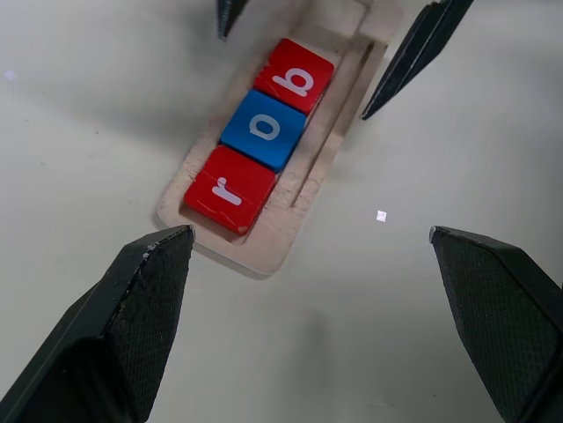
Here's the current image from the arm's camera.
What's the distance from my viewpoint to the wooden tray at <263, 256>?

Approx. 150 mm.

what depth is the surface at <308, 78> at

Approx. 168 mm.

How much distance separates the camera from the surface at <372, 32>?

Approx. 187 mm.

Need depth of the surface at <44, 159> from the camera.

Approx. 146 mm.

